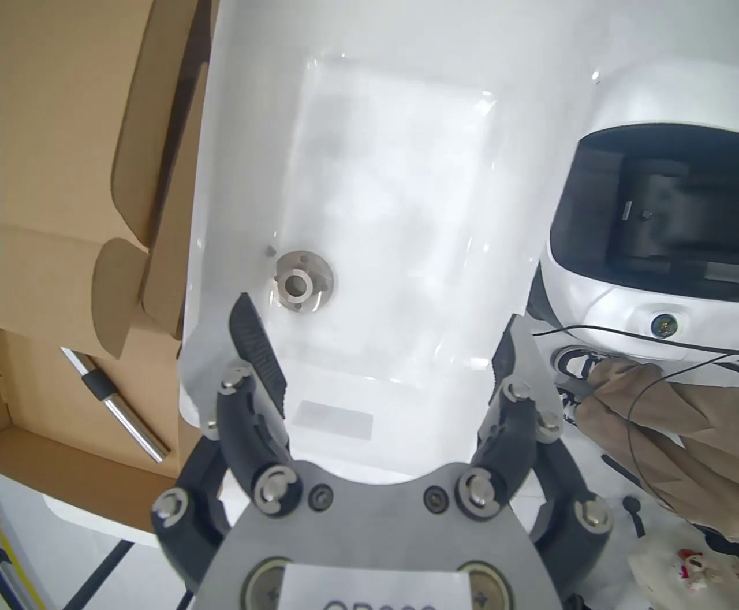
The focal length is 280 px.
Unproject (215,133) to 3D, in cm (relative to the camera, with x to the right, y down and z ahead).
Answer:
(-8.5, -10.0, 15.3)

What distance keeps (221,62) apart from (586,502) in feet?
0.792

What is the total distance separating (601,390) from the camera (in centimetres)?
79.9

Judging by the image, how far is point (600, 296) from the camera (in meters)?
0.536

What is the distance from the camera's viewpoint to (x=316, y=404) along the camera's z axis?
28.8cm

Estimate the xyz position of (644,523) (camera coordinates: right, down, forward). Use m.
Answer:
(1.233, 0.952, 1.065)

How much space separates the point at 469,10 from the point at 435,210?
0.468 feet

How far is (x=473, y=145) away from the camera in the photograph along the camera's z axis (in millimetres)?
225

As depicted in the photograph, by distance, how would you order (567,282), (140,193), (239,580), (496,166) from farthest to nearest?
(567,282)
(496,166)
(140,193)
(239,580)

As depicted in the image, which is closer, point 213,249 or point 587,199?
point 213,249

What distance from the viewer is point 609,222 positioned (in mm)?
573

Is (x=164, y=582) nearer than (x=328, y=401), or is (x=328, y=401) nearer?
(x=328, y=401)

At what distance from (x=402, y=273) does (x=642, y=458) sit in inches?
37.62

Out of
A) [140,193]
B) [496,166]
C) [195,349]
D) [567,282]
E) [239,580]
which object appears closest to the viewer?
[239,580]

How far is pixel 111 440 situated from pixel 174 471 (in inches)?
3.44

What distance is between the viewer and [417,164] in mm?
231

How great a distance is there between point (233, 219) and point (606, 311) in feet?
2.226

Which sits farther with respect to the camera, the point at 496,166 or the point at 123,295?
the point at 496,166

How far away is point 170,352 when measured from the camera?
284 mm

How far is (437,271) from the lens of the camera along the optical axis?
252 millimetres

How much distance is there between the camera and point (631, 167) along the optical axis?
53.5 centimetres

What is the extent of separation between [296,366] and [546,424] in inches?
9.32

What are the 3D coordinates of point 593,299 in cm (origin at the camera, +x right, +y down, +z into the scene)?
(46.7, -1.7, 54.5)
